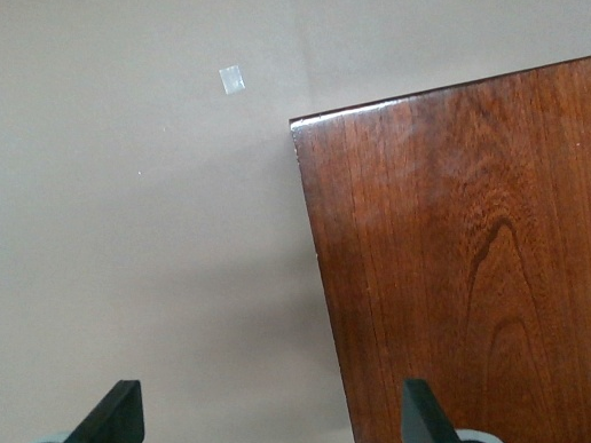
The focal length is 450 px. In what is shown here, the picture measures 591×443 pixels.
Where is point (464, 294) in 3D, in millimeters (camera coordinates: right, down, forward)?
(144, 63, 378)

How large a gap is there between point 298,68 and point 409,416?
48.4cm

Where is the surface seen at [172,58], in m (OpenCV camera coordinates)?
(-0.151, -0.200, 0.549)

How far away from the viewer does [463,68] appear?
1.822 ft

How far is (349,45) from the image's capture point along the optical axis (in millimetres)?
550

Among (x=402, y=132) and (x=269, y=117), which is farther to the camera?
(x=269, y=117)

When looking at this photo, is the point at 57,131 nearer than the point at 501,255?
No

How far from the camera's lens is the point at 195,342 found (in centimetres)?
60.2

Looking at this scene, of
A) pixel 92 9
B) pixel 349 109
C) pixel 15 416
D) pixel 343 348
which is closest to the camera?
pixel 349 109

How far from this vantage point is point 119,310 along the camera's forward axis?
0.594 m

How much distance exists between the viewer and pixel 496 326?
0.383 meters

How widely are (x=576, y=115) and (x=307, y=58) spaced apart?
30.7cm

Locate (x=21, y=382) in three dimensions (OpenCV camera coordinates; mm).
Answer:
(-388, 228, 607)

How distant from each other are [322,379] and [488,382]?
0.269 metres

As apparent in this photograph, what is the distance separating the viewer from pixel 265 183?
57.2 centimetres

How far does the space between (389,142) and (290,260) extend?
268 millimetres

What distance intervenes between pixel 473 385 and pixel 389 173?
204mm

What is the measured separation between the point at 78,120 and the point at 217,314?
1.004 feet

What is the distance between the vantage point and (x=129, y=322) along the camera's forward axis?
0.597 m

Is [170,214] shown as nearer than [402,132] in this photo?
No

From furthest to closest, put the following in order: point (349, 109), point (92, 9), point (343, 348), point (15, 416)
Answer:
point (15, 416) → point (92, 9) → point (343, 348) → point (349, 109)

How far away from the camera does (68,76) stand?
1.803 ft

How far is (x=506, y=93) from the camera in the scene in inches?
13.96
